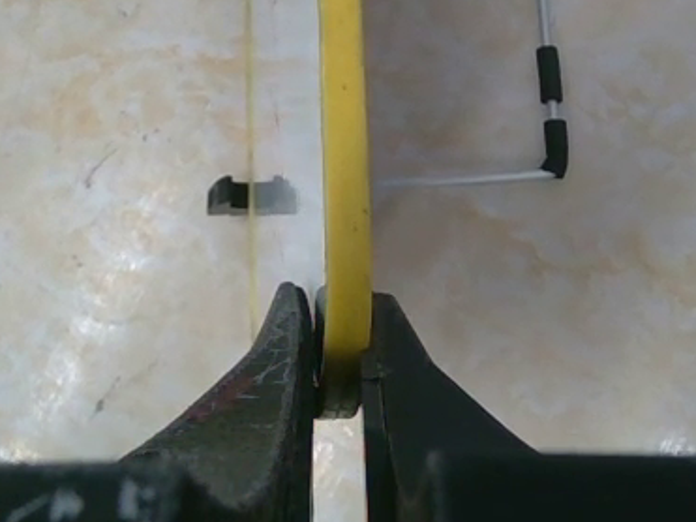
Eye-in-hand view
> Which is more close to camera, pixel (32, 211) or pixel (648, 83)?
pixel (648, 83)
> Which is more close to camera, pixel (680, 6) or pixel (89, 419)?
pixel (680, 6)
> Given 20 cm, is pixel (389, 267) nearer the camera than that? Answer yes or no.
no
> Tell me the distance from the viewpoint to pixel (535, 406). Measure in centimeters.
35.9 cm
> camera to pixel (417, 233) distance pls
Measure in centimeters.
38.6 cm
